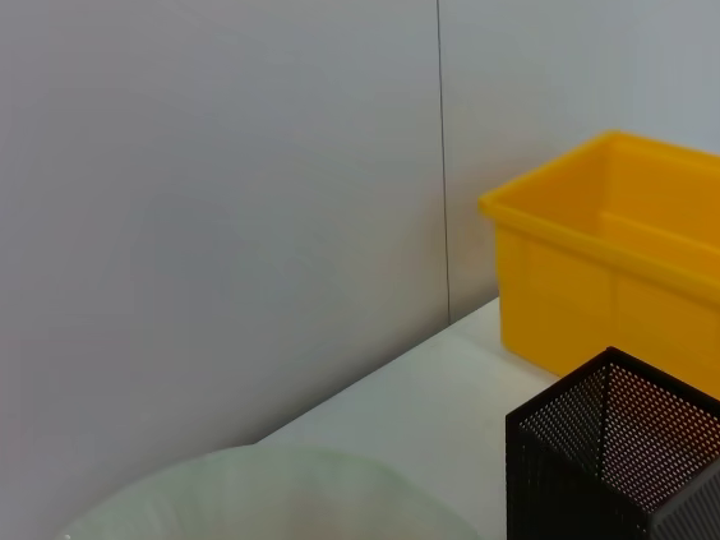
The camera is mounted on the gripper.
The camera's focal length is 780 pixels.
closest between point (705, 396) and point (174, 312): point (705, 396)
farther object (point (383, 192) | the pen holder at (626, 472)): point (383, 192)
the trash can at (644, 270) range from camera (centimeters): 40.6
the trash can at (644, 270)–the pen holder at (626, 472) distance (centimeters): 10.4
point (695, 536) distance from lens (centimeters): 31.4
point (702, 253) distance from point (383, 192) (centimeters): 21.8
